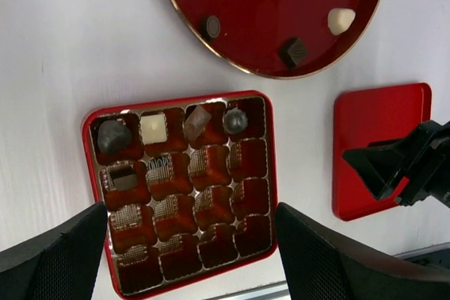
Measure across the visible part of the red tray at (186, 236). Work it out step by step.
Physical size ≈ 18.3 cm
Opposite edges: (174, 100), (196, 280)
Size in pixels = √((196 - 174)² + (280 - 100)²) = 181 px
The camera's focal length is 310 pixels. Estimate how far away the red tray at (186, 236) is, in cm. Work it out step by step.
Depth = focal length × physical size / size in pixels = 310 × 18.3 / 181 = 31.3 cm
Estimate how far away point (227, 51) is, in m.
0.339
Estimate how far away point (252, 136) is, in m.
0.338
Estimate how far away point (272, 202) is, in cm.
34.1
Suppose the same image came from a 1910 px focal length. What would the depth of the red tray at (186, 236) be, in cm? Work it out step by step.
Depth = focal length × physical size / size in pixels = 1910 × 18.3 / 181 = 193.1 cm
